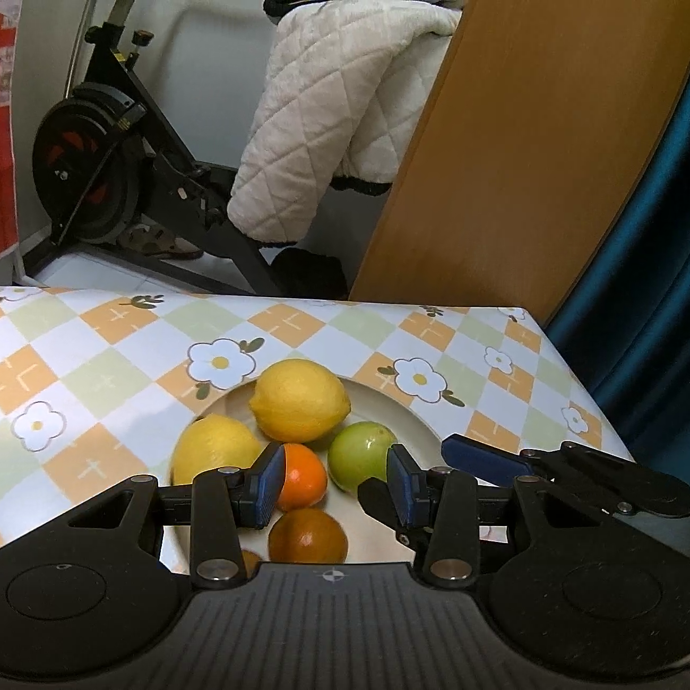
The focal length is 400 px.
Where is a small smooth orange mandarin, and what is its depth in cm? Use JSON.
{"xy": [304, 475], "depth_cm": 22.5}
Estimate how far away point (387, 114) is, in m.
0.585
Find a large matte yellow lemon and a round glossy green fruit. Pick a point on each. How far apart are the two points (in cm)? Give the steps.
Large matte yellow lemon: pixel (299, 398), depth ≈ 24.4 cm
Round glossy green fruit: pixel (360, 459), depth ≈ 23.9 cm
Offset across the image ≈ 5.3 cm
Depth offset = 24.4 − 23.9 = 0.5 cm
Distance = √(offset across the image² + depth offset²) = √(5.3² + 0.5²) = 5.3 cm
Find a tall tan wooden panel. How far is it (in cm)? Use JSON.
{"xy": [529, 149], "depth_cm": 41.6}
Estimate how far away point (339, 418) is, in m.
0.260
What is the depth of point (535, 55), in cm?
33.2
